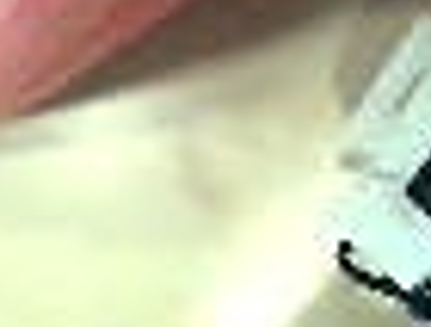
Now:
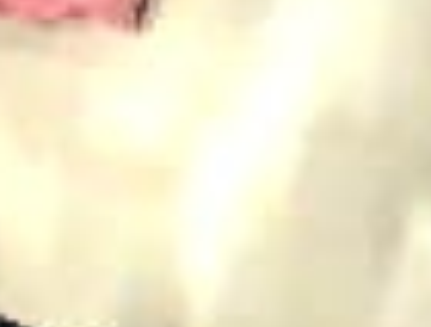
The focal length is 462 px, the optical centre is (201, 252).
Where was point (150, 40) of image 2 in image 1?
out of view
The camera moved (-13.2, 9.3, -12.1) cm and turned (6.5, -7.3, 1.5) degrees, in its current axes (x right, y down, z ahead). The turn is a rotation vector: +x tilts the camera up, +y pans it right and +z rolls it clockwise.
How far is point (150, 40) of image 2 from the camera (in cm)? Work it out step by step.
In image 1: out of view, so can't triangulate
Depth by eye ~ 28.2 cm
